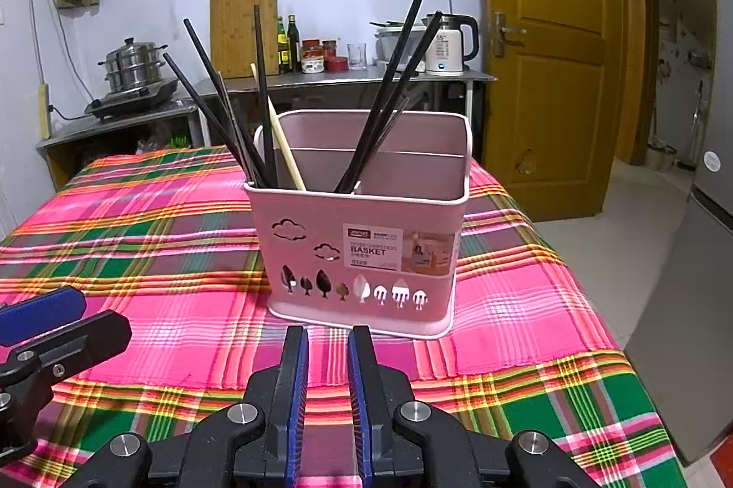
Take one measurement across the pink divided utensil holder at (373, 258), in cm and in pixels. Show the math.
Actual size ≈ 13.6 cm
Edges: (250, 202), (460, 229)
Apparent size = √((460 - 250)² + (229 - 202)²) = 212 px
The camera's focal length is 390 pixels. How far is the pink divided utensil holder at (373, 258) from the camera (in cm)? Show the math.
Distance from the camera = focal length × actual size / apparent size = 390 × 13.6 / 212 = 25.0 cm
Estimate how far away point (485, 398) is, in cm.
21.5
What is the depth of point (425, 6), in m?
1.490
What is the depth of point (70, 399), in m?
0.227
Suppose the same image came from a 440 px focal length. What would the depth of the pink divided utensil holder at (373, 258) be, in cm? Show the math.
Distance from the camera = focal length × actual size / apparent size = 440 × 13.6 / 212 = 28.2 cm
